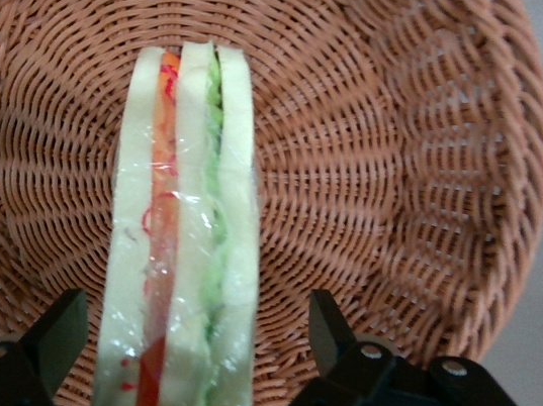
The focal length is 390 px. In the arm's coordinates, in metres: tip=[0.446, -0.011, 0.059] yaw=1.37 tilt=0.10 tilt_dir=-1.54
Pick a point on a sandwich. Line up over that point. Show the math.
Sandwich: at (188, 267)
Going straight down, the gripper lands at: (201, 297)
Error right in the picture ≈ 0.002 m
Error up in the picture ≈ 0.028 m
Picture right, in the arm's axes = (cos(yaw), sin(yaw)) = (cos(1.37), sin(1.37)) = (0.199, 0.980)
Picture up, in the arm's axes = (-sin(yaw), cos(yaw)) = (-0.980, 0.199)
Move = error right × picture right + error up × picture up = 0.002 × (0.199, 0.980) + 0.028 × (-0.980, 0.199) = (-0.027, 0.008) m
Goal = tip + move = (0.446, -0.011) + (-0.027, 0.008) = (0.419, -0.003) m
Length of the move = √((-0.027)² + 0.008²) = 0.028 m
Lined up before moving (within 0.02 m)? 0.028 ≥ 0.02, so no
